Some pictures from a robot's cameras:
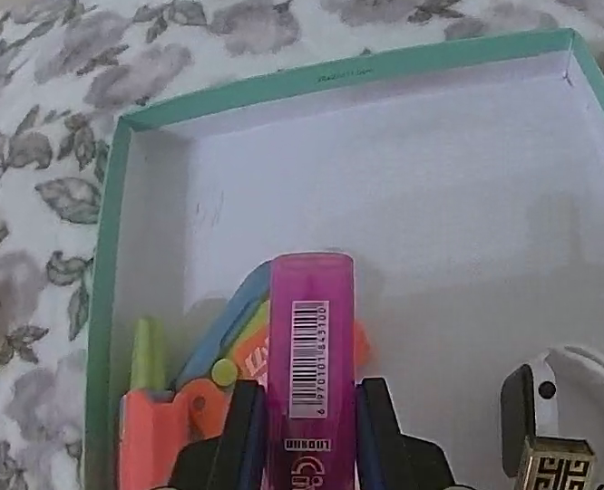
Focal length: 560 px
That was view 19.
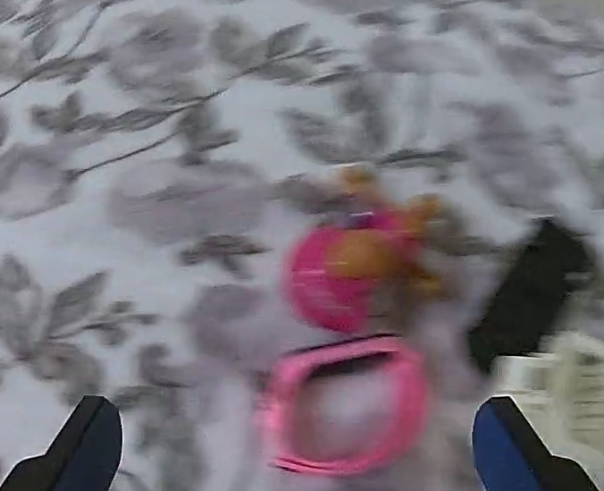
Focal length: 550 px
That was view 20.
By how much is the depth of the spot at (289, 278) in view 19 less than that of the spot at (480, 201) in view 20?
13.4cm
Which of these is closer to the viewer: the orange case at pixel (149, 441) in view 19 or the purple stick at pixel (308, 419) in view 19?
the purple stick
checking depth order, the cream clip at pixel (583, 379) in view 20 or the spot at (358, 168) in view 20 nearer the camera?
the cream clip at pixel (583, 379) in view 20
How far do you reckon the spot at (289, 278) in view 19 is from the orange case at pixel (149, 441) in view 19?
roughly 9.2cm
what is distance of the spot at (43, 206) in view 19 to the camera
roughly 29.1cm
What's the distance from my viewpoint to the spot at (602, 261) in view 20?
roughly 25.2cm
